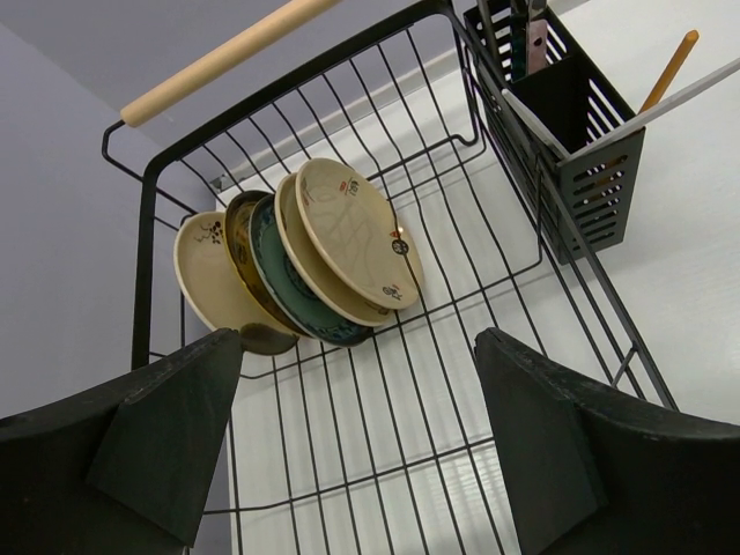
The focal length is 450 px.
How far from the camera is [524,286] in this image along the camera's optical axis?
15.38 inches

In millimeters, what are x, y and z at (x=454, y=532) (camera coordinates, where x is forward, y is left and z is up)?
(336, -61, -186)

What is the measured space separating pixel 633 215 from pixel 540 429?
0.346 metres

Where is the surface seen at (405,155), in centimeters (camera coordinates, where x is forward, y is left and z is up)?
(50.3, -3.6, 14.3)

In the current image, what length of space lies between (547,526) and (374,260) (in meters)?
0.327

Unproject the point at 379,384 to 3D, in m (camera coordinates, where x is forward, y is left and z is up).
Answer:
(0.407, -0.006, -0.090)

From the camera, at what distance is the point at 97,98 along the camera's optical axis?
514 millimetres

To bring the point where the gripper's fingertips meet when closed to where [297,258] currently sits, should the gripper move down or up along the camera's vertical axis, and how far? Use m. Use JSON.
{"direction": "up", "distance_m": 0.035}

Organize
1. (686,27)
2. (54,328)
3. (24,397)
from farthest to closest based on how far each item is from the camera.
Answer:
1. (686,27)
2. (54,328)
3. (24,397)

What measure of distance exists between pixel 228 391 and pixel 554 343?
11.53 inches

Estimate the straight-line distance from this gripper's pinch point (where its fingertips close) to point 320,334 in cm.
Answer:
20.4

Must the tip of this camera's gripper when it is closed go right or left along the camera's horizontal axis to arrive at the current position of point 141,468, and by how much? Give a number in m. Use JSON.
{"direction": "left", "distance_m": 0.040}

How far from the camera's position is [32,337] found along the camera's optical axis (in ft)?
1.154

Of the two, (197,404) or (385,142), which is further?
(385,142)

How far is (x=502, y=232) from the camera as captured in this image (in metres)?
0.418

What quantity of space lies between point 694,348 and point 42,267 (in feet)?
1.698

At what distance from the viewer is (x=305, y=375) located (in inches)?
17.39

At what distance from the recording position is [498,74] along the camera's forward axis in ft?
0.918

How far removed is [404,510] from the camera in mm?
357

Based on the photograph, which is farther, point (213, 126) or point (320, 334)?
point (213, 126)

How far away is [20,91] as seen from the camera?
42.4 cm

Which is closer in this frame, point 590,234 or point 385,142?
point 590,234

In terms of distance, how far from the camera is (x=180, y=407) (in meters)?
0.106

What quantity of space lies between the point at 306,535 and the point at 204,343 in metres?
0.323

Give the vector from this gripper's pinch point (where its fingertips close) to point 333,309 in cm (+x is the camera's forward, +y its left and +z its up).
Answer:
(18.9, 2.4, -0.3)

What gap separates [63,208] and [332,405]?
31.1 cm

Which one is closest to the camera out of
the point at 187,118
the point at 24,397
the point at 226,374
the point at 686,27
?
the point at 226,374
